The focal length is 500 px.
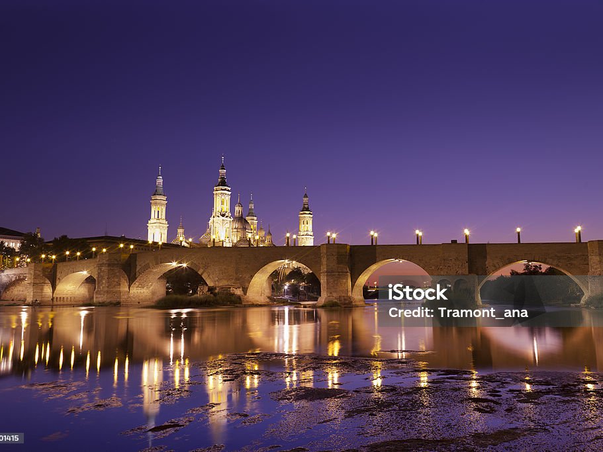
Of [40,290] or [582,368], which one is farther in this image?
[40,290]

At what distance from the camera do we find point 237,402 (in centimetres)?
718

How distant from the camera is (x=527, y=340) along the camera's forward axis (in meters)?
15.1

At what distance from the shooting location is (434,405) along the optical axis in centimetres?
680

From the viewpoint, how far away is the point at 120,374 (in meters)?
9.67

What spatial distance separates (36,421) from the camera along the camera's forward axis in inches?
249

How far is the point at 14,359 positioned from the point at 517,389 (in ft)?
37.0

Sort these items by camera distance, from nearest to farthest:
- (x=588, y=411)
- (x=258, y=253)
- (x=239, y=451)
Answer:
1. (x=239, y=451)
2. (x=588, y=411)
3. (x=258, y=253)

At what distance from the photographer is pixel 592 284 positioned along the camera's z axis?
3575 cm

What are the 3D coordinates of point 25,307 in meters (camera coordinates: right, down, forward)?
(-29.60, 8.75, 53.86)

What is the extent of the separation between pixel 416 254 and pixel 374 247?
3.74 metres

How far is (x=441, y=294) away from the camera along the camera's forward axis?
38.5 m

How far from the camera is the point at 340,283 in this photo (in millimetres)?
41966

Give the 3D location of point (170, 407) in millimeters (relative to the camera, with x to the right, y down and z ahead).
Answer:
(-1800, 2496, 6857)

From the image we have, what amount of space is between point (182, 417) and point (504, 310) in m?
33.7

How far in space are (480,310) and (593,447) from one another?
31433mm

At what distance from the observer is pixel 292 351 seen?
13.2 meters

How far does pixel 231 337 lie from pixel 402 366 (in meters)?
7.97

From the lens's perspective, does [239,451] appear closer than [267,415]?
Yes

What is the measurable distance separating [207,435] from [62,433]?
5.67 feet

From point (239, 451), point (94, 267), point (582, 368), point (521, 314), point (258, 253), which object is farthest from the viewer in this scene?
point (94, 267)

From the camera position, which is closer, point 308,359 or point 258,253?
point 308,359

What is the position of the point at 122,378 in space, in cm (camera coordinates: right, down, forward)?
(-332, 283, 929)
